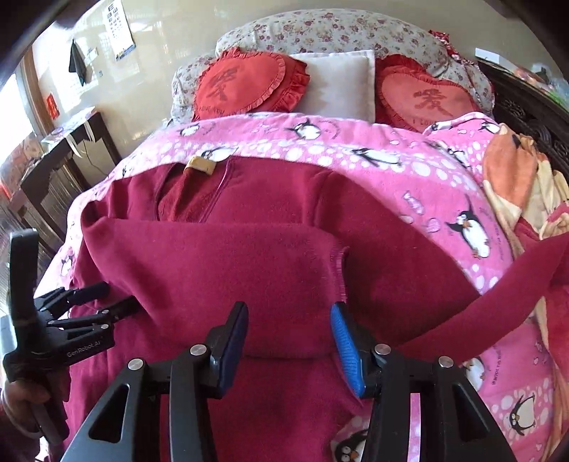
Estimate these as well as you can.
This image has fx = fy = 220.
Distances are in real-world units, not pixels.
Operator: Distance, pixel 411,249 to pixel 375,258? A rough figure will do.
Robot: 3 centimeters
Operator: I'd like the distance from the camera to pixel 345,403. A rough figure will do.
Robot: 10 centimeters
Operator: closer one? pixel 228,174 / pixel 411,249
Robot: pixel 411,249
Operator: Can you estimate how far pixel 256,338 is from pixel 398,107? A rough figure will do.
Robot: 71 centimeters
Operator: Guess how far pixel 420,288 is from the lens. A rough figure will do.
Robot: 13 centimeters
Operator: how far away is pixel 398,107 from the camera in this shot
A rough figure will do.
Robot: 49 centimeters
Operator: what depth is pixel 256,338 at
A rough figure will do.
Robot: 13 centimeters
